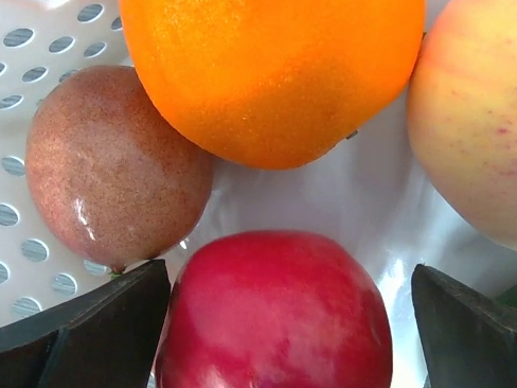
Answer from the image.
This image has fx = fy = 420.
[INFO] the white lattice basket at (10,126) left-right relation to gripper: left
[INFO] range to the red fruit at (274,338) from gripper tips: 5 cm
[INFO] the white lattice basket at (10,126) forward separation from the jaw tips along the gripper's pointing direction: 3 cm
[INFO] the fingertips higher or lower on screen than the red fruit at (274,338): higher
